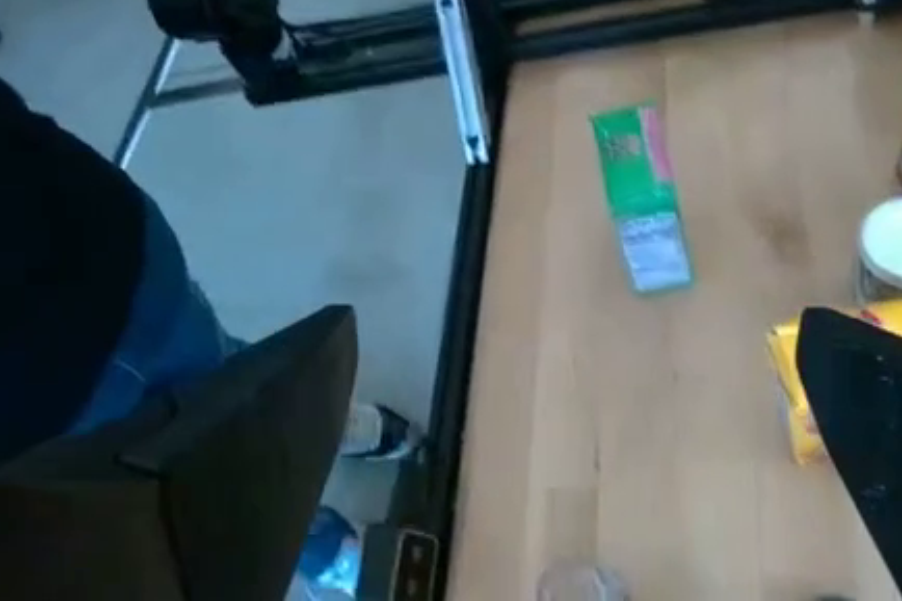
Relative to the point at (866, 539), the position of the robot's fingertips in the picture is higher.
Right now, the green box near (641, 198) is 27 centimetres from the gripper tips.
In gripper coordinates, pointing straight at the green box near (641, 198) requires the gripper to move down.
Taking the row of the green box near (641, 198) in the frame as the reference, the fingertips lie below it.
